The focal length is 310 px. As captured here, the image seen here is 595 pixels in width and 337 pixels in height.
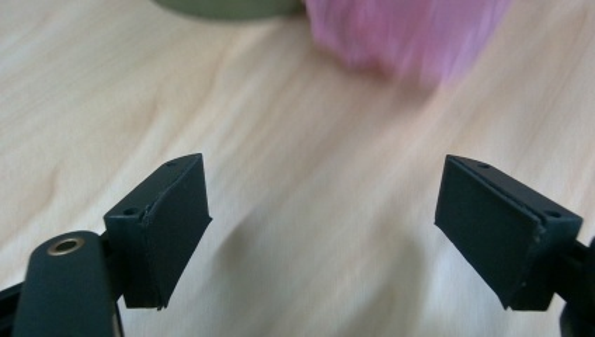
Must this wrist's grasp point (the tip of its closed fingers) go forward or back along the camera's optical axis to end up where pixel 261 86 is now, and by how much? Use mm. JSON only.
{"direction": "forward", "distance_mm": 32}

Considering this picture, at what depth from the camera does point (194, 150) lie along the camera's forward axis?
0.425ft

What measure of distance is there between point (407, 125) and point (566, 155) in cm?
6.5

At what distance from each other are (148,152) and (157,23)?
8.5cm

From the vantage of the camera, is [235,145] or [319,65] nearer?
[235,145]

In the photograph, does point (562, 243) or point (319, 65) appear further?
point (319, 65)

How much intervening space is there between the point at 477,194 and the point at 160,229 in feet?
0.25

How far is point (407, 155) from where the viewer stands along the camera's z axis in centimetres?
12.6

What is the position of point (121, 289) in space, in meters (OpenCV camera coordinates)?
(-0.038, 0.026, 0.065)

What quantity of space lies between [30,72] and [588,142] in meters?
0.26

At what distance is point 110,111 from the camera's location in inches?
5.53

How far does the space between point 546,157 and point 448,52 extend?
0.196 feet

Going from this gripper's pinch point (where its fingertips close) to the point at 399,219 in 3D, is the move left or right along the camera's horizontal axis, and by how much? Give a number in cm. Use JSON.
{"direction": "right", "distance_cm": 2.9}

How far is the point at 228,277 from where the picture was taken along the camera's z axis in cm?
10.6

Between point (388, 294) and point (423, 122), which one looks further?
point (423, 122)

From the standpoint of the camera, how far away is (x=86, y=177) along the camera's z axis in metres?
0.12

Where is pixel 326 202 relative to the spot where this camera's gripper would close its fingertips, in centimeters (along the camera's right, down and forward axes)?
(0.2, 0.6, 0.4)

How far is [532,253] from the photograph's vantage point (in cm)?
6.3

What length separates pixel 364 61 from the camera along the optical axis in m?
0.14

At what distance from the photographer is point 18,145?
0.13 meters

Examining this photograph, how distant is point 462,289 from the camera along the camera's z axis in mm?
102

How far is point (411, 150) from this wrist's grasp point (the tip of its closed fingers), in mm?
43

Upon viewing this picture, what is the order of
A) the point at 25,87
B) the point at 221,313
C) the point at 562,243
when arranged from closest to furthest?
the point at 562,243, the point at 221,313, the point at 25,87

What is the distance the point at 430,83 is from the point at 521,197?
9.1 cm

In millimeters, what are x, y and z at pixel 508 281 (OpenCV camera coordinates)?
(48, 25, 68)

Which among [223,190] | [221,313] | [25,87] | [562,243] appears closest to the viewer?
[562,243]

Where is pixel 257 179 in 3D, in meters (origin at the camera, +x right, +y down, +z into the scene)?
(-0.016, 0.004, 0.123)
